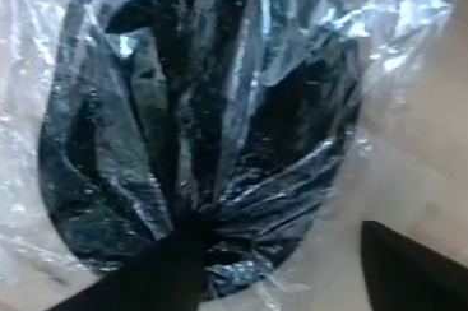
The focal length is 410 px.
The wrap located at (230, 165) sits 1 in from the gripper's fingertips.
